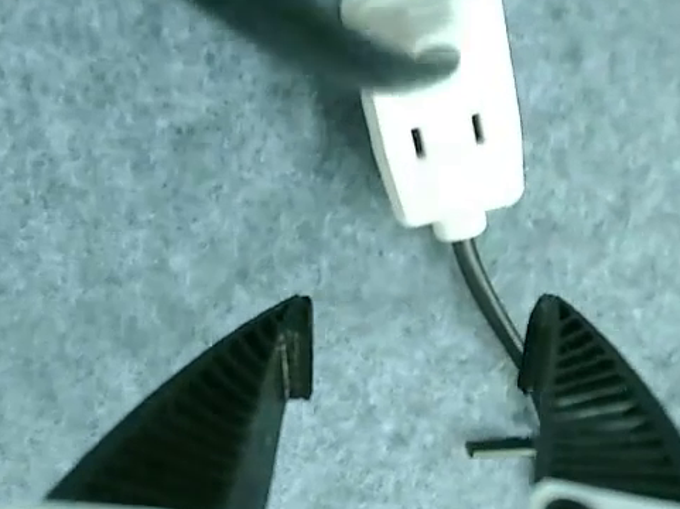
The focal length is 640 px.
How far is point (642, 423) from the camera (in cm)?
8.8
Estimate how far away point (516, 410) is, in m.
0.172
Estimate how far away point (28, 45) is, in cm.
13.2
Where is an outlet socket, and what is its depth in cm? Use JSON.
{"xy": [440, 102], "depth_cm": 12.2}
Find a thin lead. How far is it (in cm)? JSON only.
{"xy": [488, 294], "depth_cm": 15.6}
